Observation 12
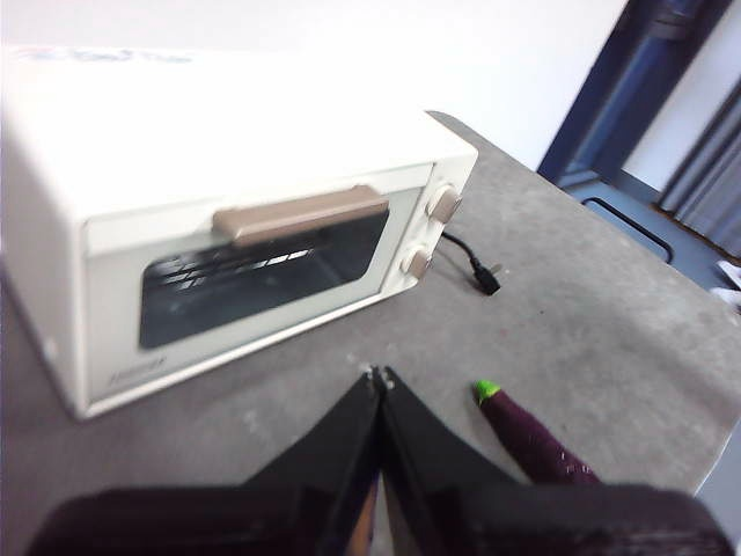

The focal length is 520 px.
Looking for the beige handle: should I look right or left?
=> left
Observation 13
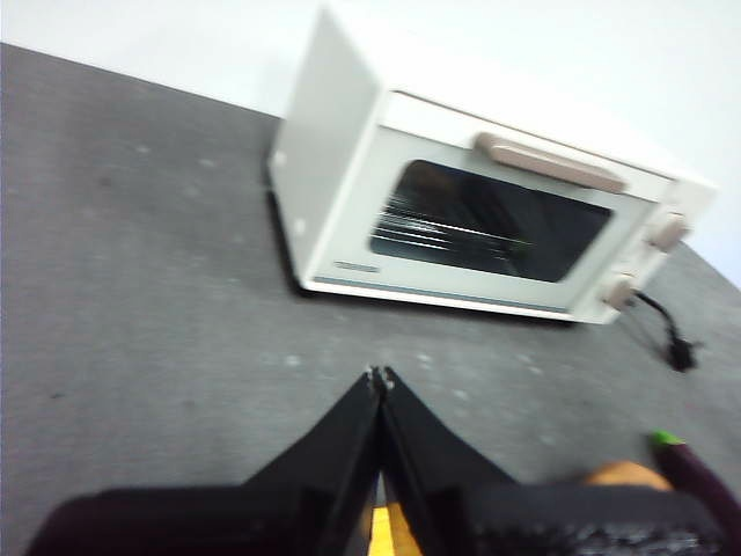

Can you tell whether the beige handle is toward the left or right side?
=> right
